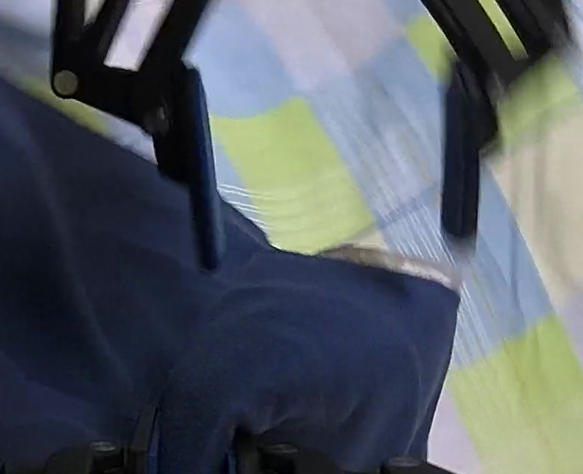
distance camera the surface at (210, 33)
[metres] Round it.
Its depth is about 0.65 m.
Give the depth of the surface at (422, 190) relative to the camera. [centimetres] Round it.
About 61 cm.
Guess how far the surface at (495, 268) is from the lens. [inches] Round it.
Its depth is about 23 in.
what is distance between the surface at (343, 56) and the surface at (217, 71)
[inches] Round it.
6 in
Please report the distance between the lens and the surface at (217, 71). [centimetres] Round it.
Its depth is about 64 cm.
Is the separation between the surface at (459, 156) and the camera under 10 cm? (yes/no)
No.
